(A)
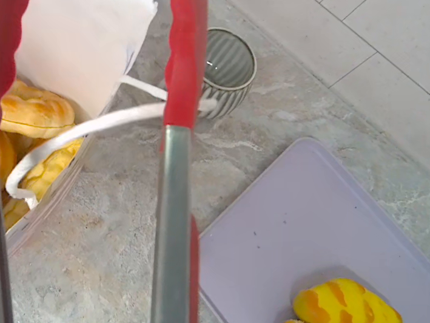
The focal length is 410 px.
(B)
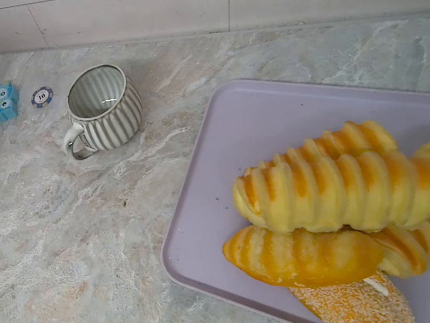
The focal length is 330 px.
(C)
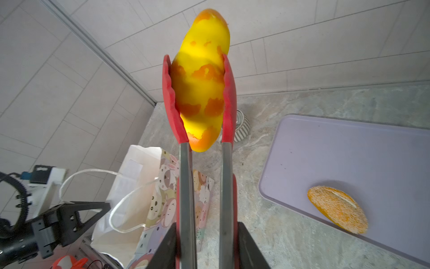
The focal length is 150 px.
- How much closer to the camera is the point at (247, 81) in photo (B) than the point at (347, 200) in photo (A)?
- 13.0 centimetres
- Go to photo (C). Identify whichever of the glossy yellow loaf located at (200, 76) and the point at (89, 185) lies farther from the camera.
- the point at (89, 185)
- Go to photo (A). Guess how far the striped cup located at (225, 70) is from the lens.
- 54.8 centimetres
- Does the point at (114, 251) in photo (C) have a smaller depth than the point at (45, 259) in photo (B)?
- yes
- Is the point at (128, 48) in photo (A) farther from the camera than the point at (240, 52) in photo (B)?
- no
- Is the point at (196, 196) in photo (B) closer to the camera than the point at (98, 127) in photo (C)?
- yes
